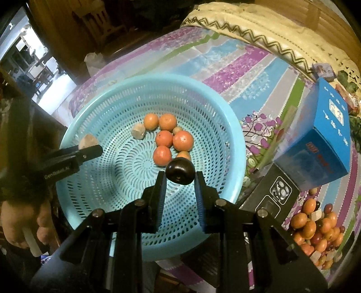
Determine the physical width of the beige chunk located at <138, 131>. Use a full sentence.
=> Side to side, the width of the beige chunk located at <138, 131> is about 3.5 centimetres.
Work out how far the round light-blue perforated basket located at <217, 108> is from the camera's viewpoint. Use a full sentence.
=> The round light-blue perforated basket located at <217, 108> has a depth from the camera of 22.4 centimetres.
Along the viewing direction, how far away is the beige chunk located at <138, 131>? Use a full sentence.
=> Relative to the camera, the beige chunk located at <138, 131> sits at a depth of 30.9 centimetres.
